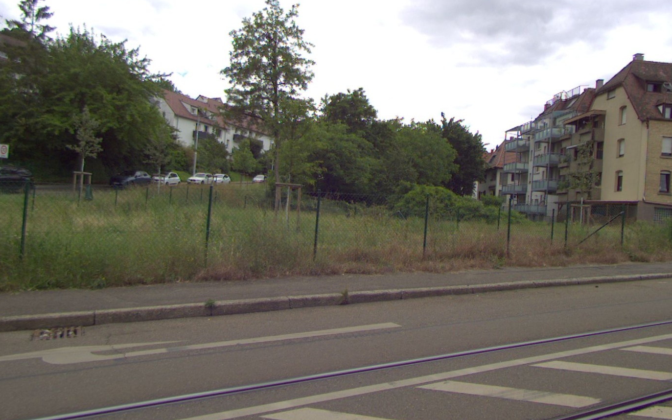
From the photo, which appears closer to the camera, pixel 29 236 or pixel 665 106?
pixel 29 236

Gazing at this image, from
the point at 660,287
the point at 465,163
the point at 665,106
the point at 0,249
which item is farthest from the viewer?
the point at 465,163

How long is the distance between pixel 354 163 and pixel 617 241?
4436cm

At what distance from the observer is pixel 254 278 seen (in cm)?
818

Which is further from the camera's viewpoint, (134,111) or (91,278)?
(134,111)

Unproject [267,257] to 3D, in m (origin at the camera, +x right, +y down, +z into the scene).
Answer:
(-1.29, 0.86, 9.01)

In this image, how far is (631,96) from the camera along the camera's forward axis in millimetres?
45277

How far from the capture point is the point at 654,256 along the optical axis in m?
14.0

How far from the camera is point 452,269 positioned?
32.8 feet

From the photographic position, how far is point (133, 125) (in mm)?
36957

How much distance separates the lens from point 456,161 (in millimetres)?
73504

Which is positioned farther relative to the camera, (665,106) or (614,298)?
(665,106)

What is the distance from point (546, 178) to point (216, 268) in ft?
185

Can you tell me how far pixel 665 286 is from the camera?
918cm

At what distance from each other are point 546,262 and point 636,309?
4.73 m

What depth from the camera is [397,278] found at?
864 cm

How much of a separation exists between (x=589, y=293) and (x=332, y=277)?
14.0 feet

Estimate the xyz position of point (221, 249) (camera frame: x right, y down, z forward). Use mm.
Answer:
(-2134, 698, 8900)

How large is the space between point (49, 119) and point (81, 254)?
31.1 meters

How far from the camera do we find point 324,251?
9.30 meters

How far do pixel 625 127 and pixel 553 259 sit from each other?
4076 cm

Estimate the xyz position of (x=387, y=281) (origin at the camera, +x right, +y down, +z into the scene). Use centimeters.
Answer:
(88, 118, 828)

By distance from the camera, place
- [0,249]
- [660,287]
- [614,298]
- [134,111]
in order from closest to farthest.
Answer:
1. [0,249]
2. [614,298]
3. [660,287]
4. [134,111]
